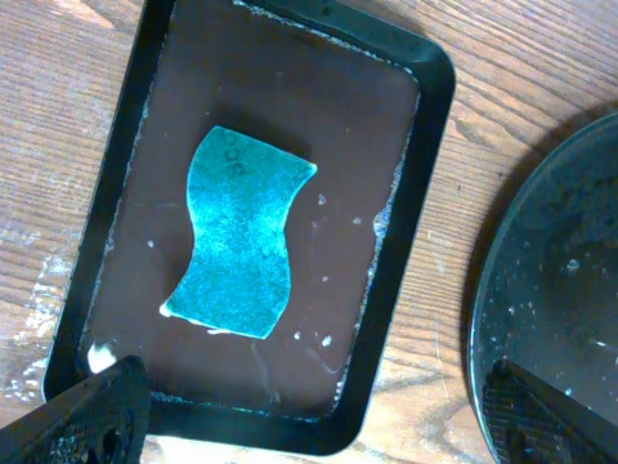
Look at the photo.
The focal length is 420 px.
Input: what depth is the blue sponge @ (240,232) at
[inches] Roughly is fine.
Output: The camera is 10in from the blue sponge @ (240,232).
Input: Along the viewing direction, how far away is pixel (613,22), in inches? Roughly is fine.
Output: Looks like 13in.
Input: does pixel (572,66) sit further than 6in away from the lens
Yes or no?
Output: Yes
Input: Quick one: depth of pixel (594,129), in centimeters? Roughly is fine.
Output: Depth: 33cm.
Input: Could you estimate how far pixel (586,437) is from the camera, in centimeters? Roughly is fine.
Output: The camera is 6cm from pixel (586,437).
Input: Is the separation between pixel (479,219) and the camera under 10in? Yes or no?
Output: No
